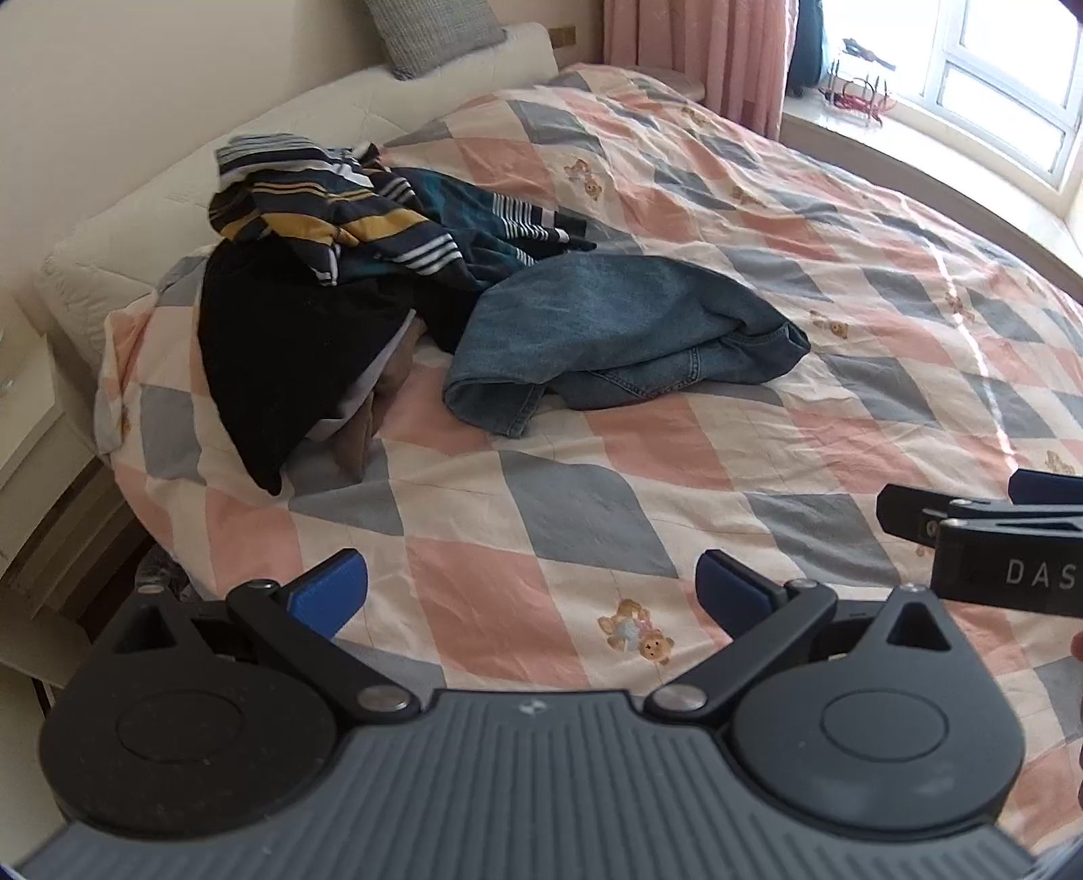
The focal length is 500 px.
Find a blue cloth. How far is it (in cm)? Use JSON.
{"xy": [603, 331], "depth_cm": 54.6}
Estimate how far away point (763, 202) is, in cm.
82.3
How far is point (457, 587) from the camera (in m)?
0.452
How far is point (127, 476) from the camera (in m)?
0.550
